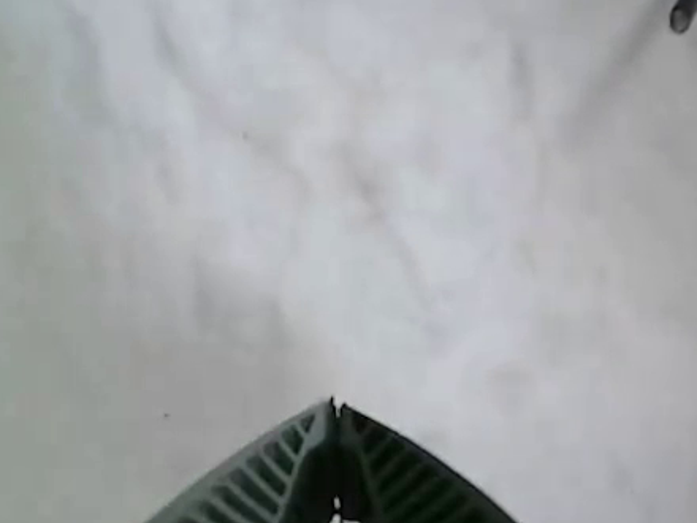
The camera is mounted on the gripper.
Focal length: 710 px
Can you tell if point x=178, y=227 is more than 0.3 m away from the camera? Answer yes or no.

no

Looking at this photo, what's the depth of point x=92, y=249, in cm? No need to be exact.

16 cm

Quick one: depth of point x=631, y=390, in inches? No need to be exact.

6 in

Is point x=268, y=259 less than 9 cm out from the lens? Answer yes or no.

no

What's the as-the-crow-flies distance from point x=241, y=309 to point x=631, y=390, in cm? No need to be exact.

8 cm

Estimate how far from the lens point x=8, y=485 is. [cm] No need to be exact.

17 cm

